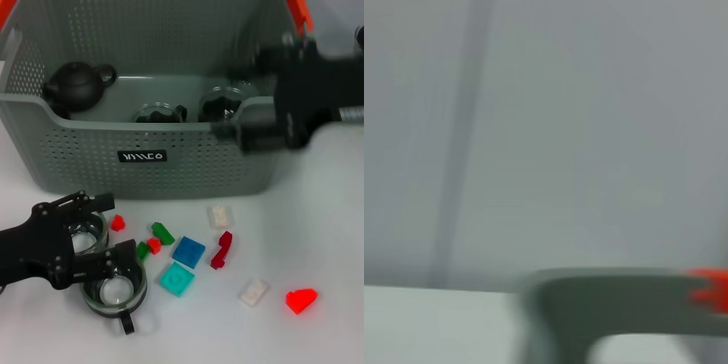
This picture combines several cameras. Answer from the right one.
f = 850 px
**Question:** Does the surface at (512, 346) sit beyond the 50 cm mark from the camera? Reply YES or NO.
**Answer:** YES.

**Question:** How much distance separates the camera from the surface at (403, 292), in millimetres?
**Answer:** 766 mm.

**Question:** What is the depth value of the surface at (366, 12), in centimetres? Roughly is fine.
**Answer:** 70 cm.

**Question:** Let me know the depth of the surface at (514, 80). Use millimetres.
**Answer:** 754 mm.

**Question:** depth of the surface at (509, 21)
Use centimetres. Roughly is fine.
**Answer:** 73 cm.

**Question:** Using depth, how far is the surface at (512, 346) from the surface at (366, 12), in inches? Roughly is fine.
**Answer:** 12 in.

